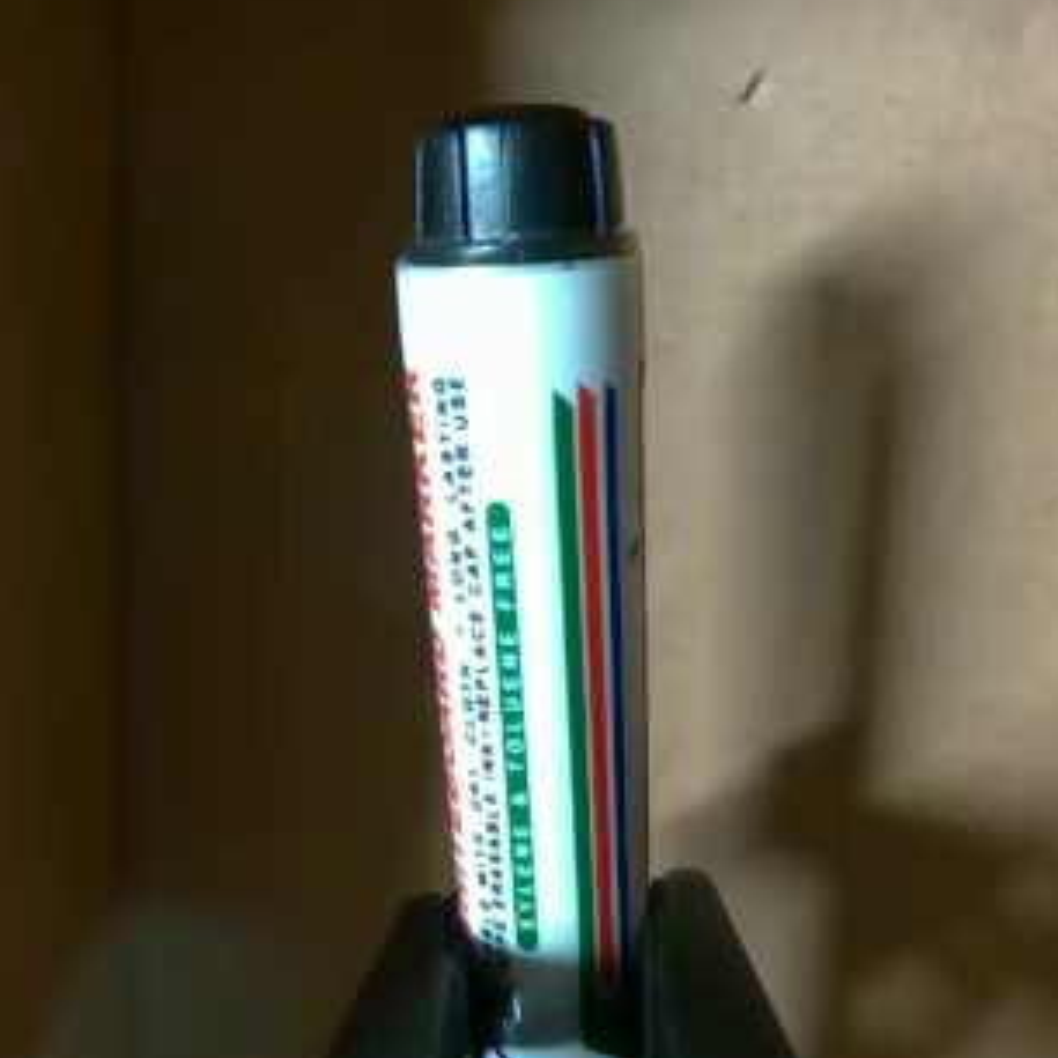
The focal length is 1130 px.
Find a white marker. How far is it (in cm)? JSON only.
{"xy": [522, 261], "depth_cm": 6.4}
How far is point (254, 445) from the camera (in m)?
0.129
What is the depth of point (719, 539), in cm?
12.4
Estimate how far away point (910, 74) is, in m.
0.109
